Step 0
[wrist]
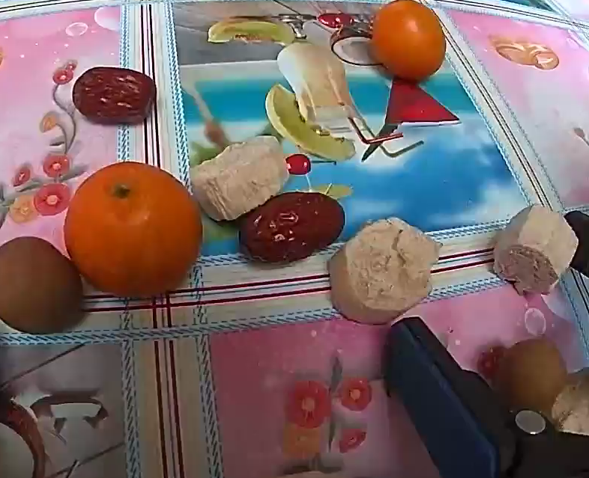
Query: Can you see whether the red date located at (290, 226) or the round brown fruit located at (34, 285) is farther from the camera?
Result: red date
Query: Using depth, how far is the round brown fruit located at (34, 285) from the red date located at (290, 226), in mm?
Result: 65
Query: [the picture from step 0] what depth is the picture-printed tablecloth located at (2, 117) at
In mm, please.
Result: 136
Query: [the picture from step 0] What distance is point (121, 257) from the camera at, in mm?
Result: 98
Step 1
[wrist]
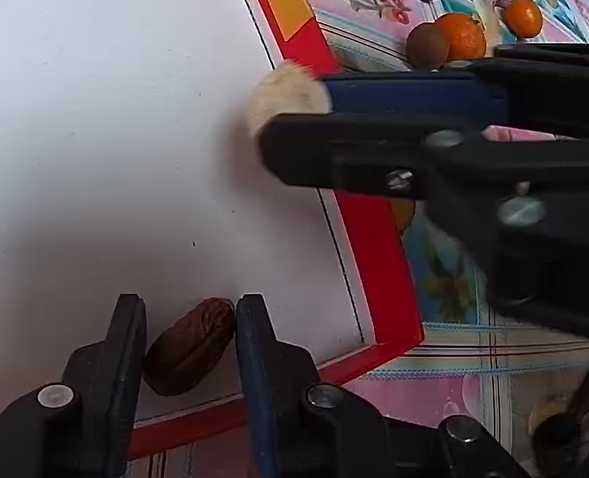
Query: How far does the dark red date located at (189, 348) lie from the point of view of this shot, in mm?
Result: 118
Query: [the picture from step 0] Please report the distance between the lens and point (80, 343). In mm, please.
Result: 106
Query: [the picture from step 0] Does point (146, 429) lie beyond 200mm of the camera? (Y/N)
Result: N.
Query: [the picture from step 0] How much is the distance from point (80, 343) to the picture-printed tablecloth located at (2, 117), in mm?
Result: 91
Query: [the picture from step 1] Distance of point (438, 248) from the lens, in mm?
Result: 197
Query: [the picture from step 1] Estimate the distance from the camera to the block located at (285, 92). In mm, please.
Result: 123
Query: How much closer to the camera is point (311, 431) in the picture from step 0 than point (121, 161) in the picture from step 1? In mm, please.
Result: 26
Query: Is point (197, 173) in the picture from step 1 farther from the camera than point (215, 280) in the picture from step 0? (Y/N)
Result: Y.
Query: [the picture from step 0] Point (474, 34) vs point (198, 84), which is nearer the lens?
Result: point (198, 84)
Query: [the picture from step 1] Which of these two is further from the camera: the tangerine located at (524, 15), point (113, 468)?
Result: tangerine located at (524, 15)
